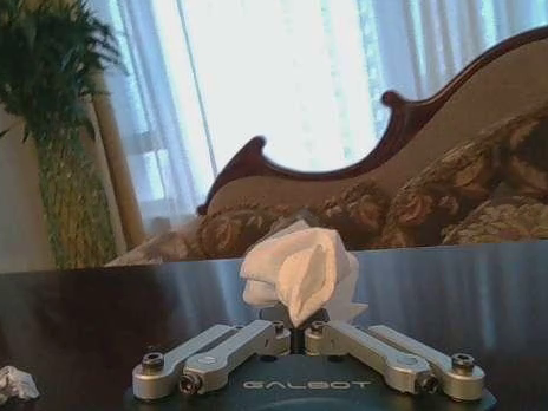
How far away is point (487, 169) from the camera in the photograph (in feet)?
4.517

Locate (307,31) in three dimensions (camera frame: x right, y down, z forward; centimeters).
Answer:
(16.9, -87.6, 232.6)

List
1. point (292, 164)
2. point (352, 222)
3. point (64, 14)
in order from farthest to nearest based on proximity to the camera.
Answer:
point (292, 164) → point (64, 14) → point (352, 222)

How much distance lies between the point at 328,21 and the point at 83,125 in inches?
51.35

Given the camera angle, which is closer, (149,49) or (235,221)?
(235,221)

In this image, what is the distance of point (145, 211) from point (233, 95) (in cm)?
95.0

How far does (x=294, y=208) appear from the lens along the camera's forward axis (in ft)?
5.606

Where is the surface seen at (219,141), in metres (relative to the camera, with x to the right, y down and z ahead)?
(-0.313, -0.367, 2.641)

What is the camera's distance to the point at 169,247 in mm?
1691

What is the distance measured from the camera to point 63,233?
6.931ft

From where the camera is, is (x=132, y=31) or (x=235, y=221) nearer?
(x=235, y=221)

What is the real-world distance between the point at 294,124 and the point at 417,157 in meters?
0.946

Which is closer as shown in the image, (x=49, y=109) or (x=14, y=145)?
(x=49, y=109)

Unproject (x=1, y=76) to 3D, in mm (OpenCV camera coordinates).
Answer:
(-1177, -560, 1974)

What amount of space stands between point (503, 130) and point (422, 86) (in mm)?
914

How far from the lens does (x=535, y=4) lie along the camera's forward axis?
199.8 cm

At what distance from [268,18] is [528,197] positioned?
160.8 cm

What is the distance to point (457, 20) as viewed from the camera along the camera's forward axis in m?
2.097

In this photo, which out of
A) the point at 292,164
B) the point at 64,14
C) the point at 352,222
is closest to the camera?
the point at 352,222

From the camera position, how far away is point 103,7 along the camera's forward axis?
2708 millimetres

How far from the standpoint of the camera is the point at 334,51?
2303 mm

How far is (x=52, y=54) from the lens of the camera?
1.939 metres

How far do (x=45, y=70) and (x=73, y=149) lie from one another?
364mm
